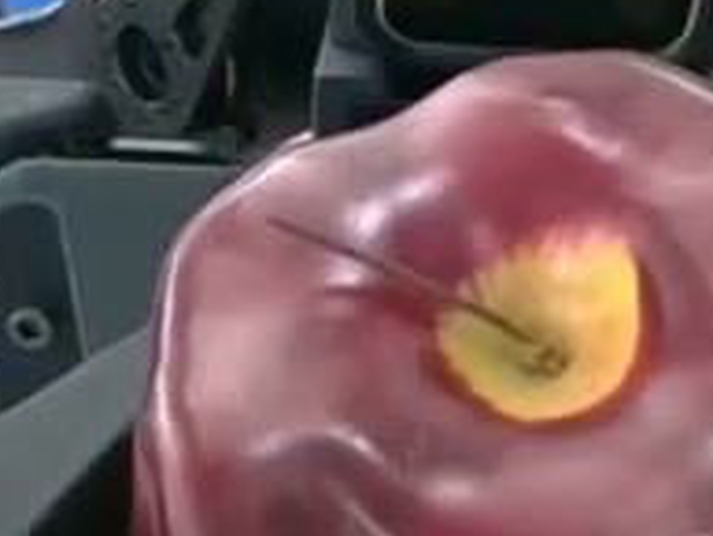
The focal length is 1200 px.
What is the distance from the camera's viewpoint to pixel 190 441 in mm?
75

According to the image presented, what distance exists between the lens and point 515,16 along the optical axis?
6.25 inches

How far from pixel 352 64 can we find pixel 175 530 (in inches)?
4.09

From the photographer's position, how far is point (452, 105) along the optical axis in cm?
8.4

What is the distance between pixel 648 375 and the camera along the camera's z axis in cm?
7.1

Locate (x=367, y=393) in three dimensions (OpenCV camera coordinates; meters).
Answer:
(0.001, 0.007, 0.073)

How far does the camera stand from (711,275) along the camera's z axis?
7.2 cm

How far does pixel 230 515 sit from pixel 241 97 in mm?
191

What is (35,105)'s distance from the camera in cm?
15.0

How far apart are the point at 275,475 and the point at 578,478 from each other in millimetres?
18

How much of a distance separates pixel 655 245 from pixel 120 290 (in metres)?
0.07

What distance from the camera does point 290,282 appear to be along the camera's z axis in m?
0.08

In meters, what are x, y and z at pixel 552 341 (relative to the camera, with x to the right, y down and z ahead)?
(0.012, 0.004, 0.074)

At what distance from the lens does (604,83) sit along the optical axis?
8.4 centimetres

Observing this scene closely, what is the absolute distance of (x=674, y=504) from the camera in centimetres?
6.6

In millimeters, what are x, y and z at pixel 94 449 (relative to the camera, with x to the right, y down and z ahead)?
(-17, 11, 80)
